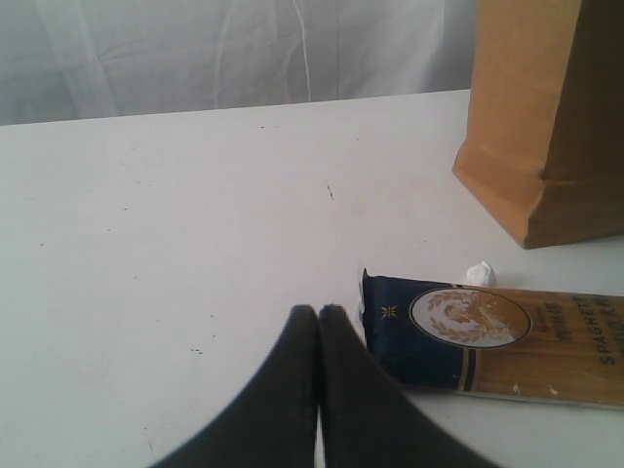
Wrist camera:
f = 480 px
Between the spot at pixel (116, 231) and the spot at pixel (412, 299), the lens is nearest to the spot at pixel (412, 299).
A string stretched from the spot at pixel (412, 299) to the spot at pixel (248, 274) would measure 14.1cm.
Seen from the camera, the spot at pixel (336, 289) lies at a depth of 37.8cm.
In the depth comparison of the spot at pixel (72, 275) and the spot at pixel (18, 198), the closer one is the spot at pixel (72, 275).
